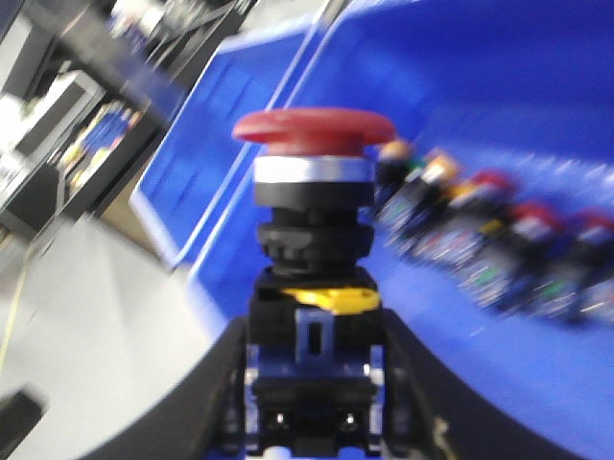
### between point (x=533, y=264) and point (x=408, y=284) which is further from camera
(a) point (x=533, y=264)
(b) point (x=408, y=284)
b

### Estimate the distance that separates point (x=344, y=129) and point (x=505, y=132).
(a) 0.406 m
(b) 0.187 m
a

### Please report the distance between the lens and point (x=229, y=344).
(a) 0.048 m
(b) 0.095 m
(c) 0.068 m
b

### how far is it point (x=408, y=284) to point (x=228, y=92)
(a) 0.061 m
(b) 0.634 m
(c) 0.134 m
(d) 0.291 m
b

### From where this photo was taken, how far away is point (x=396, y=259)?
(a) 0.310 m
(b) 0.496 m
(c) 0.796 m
b

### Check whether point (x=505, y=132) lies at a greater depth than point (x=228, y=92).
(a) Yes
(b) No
b

